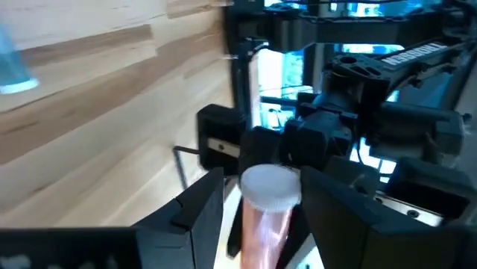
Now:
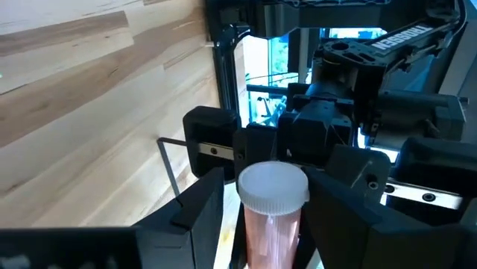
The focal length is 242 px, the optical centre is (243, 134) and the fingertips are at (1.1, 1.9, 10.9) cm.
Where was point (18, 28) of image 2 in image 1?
[54, 39]
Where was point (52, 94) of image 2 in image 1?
[78, 102]
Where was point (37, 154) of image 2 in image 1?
[60, 159]
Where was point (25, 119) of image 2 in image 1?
[52, 126]
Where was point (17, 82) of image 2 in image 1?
[48, 90]
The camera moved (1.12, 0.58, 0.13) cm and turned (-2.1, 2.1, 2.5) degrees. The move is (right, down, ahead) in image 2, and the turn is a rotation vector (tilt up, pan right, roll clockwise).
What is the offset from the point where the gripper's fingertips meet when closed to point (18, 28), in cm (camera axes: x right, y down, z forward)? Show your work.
In image 1: (54, 39)
Lens distortion: small
Corrected for the turn = (54, 39) rotated by (2.1, -2.1, -2.5) degrees = (32, 34)
Disparity in x = 32 − 18 = 14 px
Pixels from centre = 32 − 243 = -211 px
Depth = (focal length × move right − pixels from centre × move ahead) / disparity = (242 × 1.12 − (-211) × 0.13) / 14 = (271.04 − (-27.43)) / 14 = 298.47 / 14 = 21.3 cm
Right of the camera ≈ -20.1 cm
Down from the camera ≈ -9.4 cm
Offset = (right, down, depth) − fingertips = (-20.1, -9.4, 21.3) − (1.1, 1.9, 10.9) = (-21.2, -11.3, 10.4) cm
Between the fingers? no
